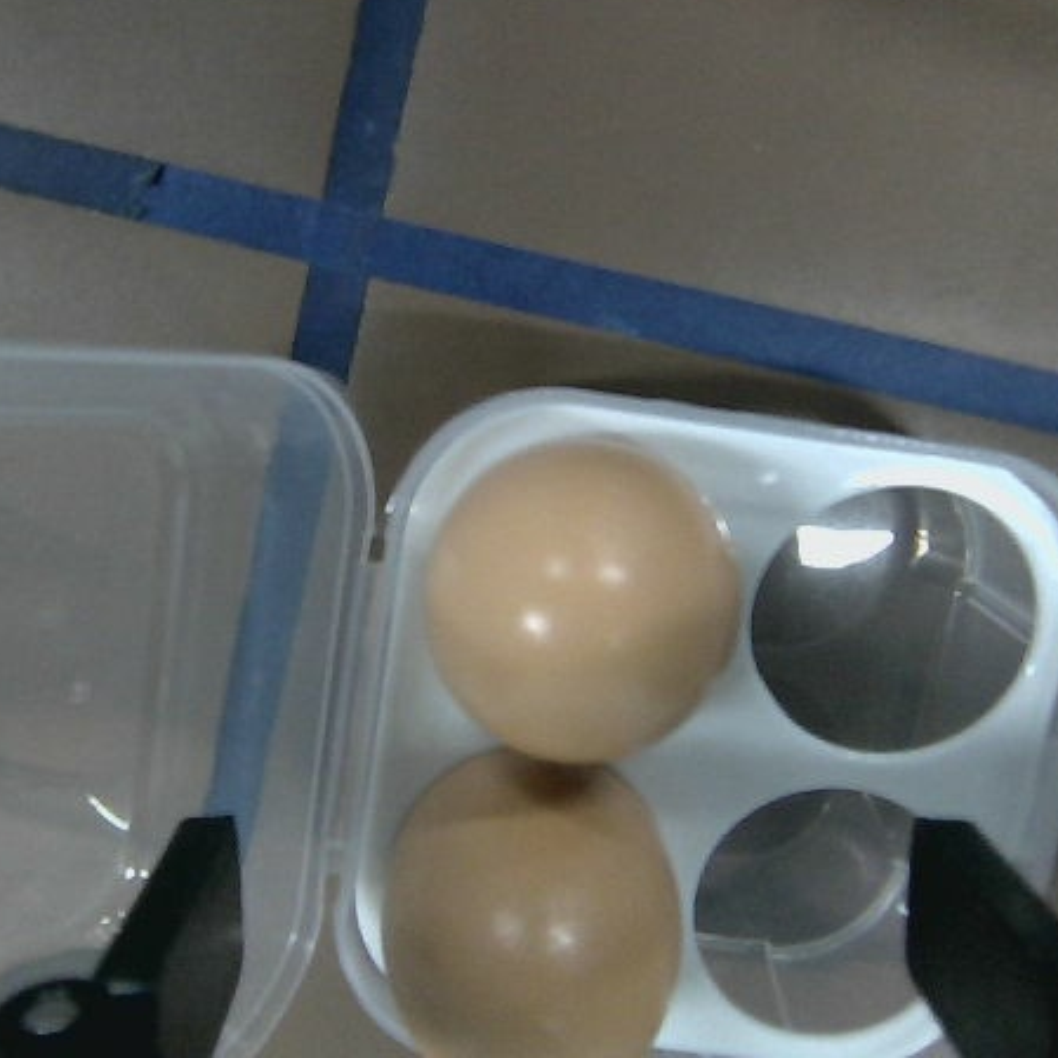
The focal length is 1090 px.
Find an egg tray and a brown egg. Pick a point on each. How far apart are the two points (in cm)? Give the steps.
Egg tray: at (837, 816), depth ≈ 18.3 cm
Brown egg: at (580, 573), depth ≈ 12.6 cm
Difference in the image plane ≈ 6.7 cm
Depth difference = 18.3 − 12.6 = 5.7 cm
Straight-line distance = √(difference in the image plane² + depth difference²) = √(6.7² + 5.7²) = 8.8 cm
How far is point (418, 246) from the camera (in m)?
0.17
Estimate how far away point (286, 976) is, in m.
0.19
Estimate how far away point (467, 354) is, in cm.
17.6
